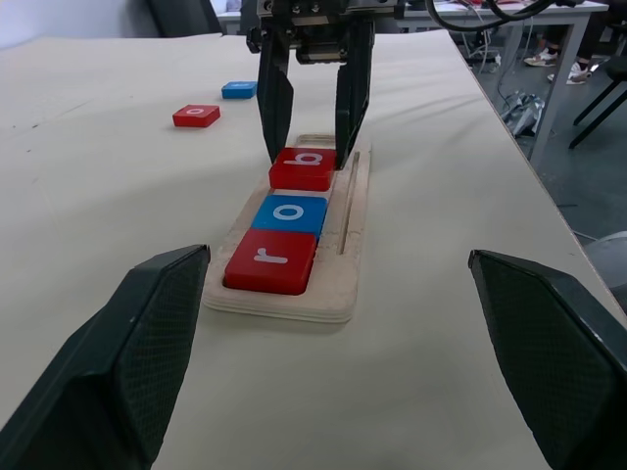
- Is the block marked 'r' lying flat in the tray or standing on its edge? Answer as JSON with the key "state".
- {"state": "lying flat"}
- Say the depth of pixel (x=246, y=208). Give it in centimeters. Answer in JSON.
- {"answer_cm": 19.1}
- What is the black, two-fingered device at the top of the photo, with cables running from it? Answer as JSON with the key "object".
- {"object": "robot gripper"}
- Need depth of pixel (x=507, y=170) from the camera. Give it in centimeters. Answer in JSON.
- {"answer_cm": 23.9}
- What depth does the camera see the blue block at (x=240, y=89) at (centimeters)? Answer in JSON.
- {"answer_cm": 35.9}
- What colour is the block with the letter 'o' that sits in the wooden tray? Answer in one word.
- Blue
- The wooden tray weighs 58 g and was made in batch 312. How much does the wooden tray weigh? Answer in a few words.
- 58 g
